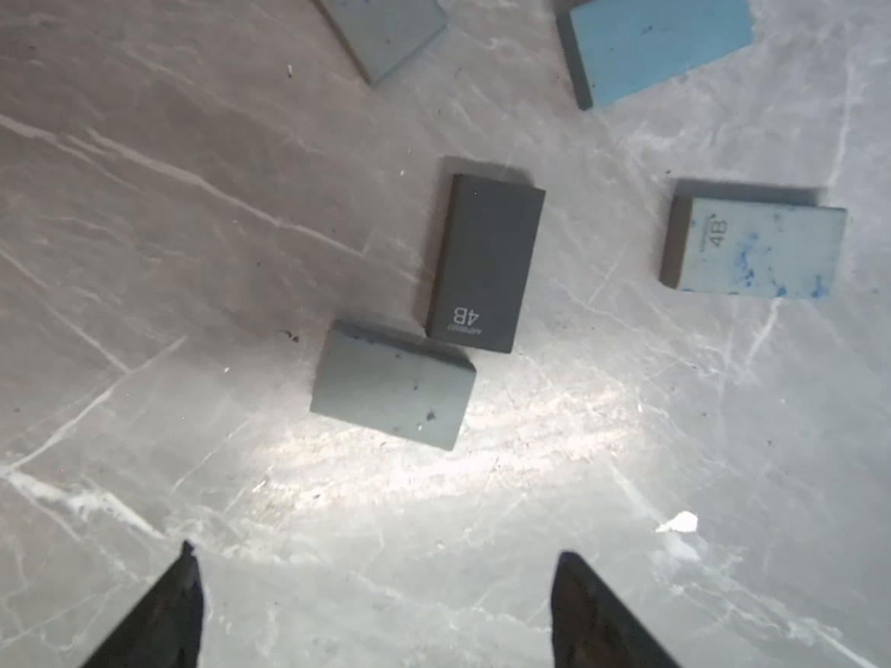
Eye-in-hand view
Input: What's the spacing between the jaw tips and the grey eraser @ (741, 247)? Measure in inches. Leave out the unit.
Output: 5.0
